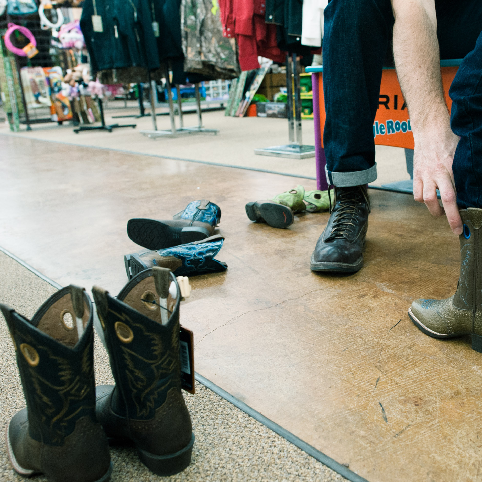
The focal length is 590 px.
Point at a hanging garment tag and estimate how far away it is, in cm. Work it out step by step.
Location: (187, 358)
Opposite edges: (185, 327), (190, 393)
Span in the image = sqrt((190 - 185)^2 + (393 - 327)^2) = 66 px
Actual span ≈ 7.9 cm
Depth = focal length * actual span / span in the image = 590 * 7.9 / 66 = 70.6 cm
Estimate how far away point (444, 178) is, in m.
0.86
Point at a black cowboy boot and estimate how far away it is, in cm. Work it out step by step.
Location: (145, 370)
Opposite edges: (136, 275), (158, 475)
Span in the image = sqrt((158 - 136)^2 + (475 - 275)^2) = 201 px
Actual span ≈ 23.3 cm
Depth = focal length * actual span / span in the image = 590 * 23.3 / 201 = 68.4 cm
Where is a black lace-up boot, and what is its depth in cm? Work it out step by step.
Location: (343, 232)
Opposite edges: (330, 271), (359, 185)
Span in the image = sqrt((359 - 330)^2 + (271 - 185)^2) = 91 px
Actual span ≈ 19.4 cm
Depth = focal length * actual span / span in the image = 590 * 19.4 / 91 = 125.8 cm
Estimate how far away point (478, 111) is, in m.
0.81
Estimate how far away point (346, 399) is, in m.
0.81
